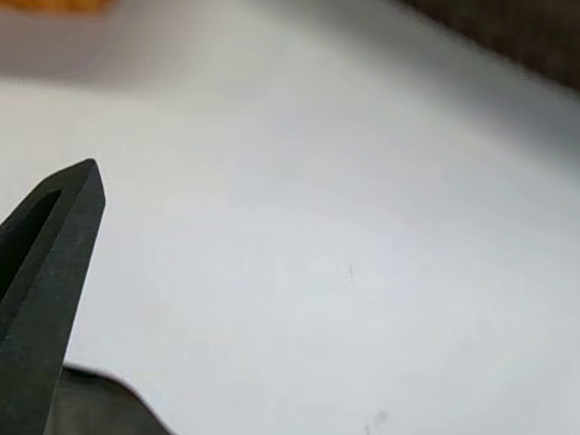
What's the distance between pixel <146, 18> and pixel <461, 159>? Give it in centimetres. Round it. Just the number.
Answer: 21
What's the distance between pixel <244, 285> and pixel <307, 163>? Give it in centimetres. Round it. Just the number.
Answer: 8
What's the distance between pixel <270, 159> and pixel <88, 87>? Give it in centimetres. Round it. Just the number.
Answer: 12
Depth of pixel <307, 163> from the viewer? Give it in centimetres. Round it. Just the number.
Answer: 39
